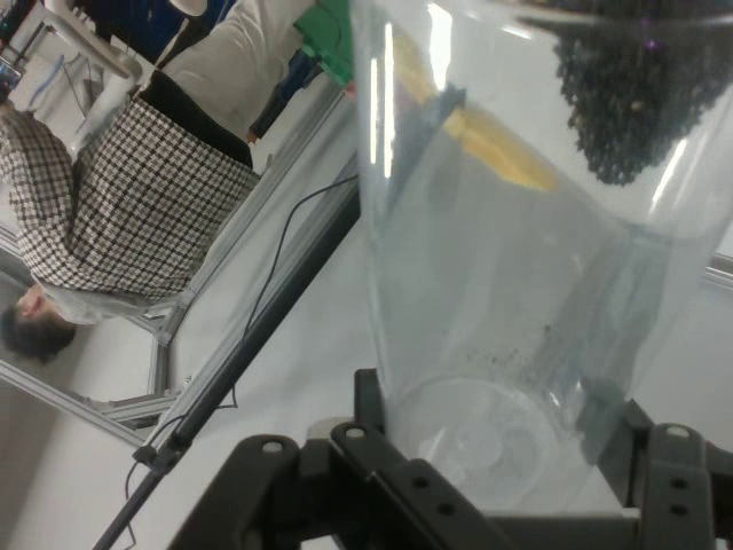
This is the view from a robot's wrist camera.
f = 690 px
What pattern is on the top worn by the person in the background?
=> Black and white checks
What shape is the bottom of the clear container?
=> Round
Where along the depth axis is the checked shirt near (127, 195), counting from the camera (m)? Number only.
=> 1.26
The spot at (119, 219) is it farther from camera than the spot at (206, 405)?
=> yes
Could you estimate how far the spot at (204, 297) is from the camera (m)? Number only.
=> 2.20
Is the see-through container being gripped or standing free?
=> Gripped by the black fingers
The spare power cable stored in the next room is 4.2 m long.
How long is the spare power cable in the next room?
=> 4.2 m
